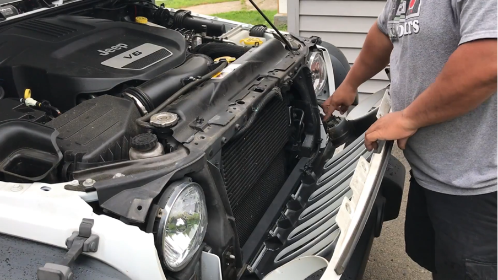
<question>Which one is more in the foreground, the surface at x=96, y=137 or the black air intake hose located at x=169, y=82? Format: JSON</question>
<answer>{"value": "surface at x=96, y=137"}</answer>
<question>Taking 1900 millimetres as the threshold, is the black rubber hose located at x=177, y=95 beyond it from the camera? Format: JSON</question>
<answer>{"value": false}</answer>
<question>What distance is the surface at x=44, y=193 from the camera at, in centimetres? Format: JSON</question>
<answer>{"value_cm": 119.4}</answer>
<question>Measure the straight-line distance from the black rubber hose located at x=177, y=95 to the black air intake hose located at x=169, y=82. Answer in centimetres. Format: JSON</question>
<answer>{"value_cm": 11.1}</answer>
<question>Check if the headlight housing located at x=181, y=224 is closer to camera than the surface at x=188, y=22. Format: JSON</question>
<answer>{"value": true}</answer>
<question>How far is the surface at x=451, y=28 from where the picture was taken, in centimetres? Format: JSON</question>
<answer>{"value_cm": 102.5}</answer>
